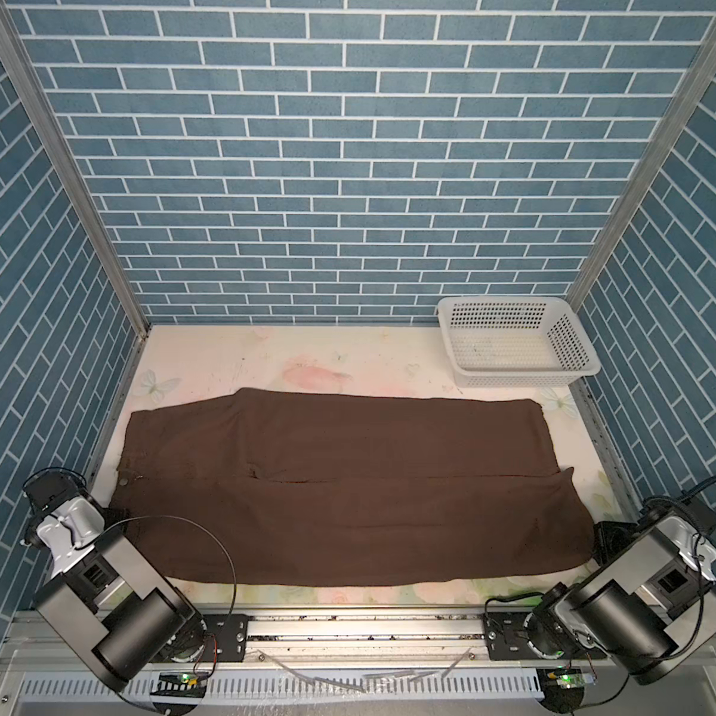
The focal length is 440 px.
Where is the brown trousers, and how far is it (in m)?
(259, 487), 0.909 m
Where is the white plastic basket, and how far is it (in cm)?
(490, 341), 120.0 cm
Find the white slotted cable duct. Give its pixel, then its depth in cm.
(220, 687), 71.2 cm
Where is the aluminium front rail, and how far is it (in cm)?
(368, 638), 76.6 cm
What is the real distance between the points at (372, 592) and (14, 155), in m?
1.004
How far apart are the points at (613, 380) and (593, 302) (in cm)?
21.4
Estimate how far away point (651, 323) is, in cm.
91.3
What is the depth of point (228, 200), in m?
0.979
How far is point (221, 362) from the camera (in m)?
1.155
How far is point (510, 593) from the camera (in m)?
0.805
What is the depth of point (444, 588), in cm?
80.6
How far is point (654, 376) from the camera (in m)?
0.917
